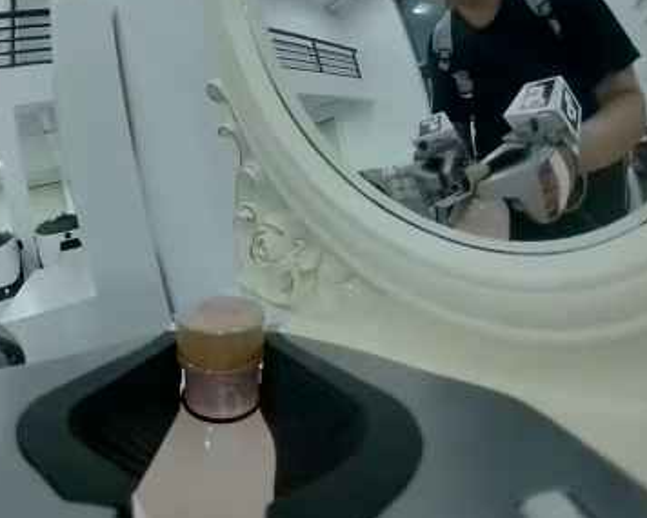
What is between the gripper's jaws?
A pink bottle with a tan cap
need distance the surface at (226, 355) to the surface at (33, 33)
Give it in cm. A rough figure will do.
The direct distance between the surface at (226, 355) and the surface at (33, 33) works out to 405 centimeters.
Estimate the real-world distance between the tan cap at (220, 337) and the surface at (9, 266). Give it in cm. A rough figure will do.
Going straight from the tan cap at (220, 337) to the surface at (9, 266) covers 238 centimeters.
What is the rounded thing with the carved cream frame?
It is a mirror.
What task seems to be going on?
Handling a capped bottle
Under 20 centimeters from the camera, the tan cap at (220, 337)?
Yes.
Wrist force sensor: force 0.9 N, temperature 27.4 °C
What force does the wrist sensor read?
The wrist sensor reads a force of 0.9 N.
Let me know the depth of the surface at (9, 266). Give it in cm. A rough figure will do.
Measured from the camera, the surface at (9, 266) is 115 centimeters away.
